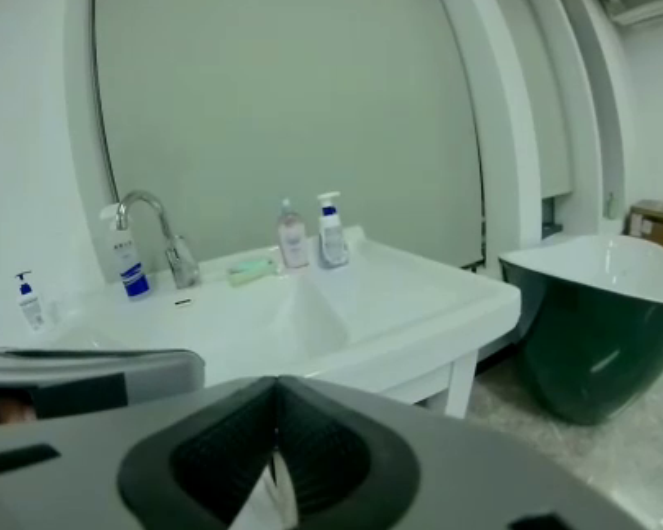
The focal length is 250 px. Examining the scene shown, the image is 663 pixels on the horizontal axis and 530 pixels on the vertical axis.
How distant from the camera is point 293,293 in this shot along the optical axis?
0.562 meters

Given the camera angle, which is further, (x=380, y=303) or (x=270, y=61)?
(x=270, y=61)

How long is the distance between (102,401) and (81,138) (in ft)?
2.843

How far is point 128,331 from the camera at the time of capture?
0.424 metres

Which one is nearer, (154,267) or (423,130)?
(154,267)

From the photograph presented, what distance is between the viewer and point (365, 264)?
1.761ft

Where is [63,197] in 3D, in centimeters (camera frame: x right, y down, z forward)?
(-73.0, -18.3, 42.2)

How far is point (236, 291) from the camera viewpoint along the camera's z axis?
53.4 cm

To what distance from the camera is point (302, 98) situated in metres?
0.749

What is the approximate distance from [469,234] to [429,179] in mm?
365

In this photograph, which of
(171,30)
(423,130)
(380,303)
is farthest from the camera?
(423,130)

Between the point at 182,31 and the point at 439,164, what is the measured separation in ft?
3.681

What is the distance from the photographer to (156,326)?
0.451m

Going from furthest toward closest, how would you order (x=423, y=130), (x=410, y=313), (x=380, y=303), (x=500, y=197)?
1. (x=500, y=197)
2. (x=423, y=130)
3. (x=380, y=303)
4. (x=410, y=313)

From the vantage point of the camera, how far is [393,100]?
86.3 cm

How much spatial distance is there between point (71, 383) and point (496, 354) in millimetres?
1446

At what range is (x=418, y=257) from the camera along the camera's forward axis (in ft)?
1.616

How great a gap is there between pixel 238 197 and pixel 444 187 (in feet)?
2.827

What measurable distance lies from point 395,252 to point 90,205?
2.753ft

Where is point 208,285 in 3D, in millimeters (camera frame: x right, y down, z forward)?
(-294, 53, 547)

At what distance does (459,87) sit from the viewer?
95.0 cm

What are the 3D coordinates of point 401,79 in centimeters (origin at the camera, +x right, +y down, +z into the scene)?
(31.2, -73.2, 85.1)

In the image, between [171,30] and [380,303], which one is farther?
[171,30]
